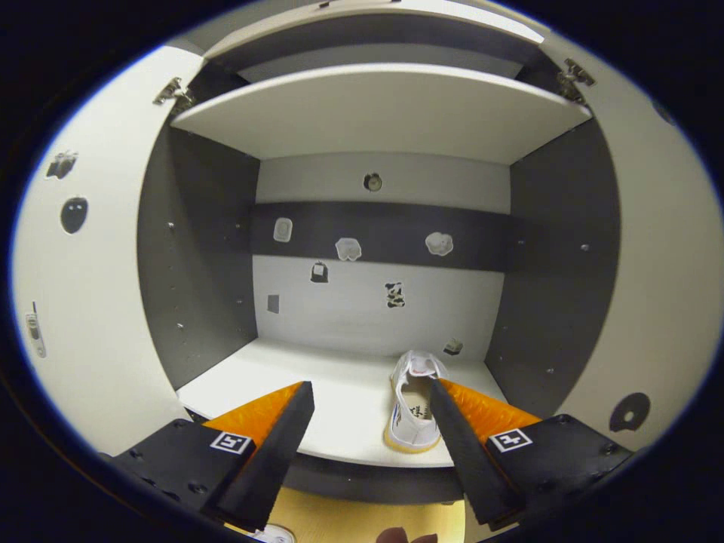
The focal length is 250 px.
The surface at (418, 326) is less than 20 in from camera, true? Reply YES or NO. YES
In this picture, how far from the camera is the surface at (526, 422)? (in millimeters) 67
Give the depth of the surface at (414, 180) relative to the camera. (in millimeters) 400
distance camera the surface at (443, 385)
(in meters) 0.128
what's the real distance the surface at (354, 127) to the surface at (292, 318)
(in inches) 16.3
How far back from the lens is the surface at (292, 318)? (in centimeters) 47.6
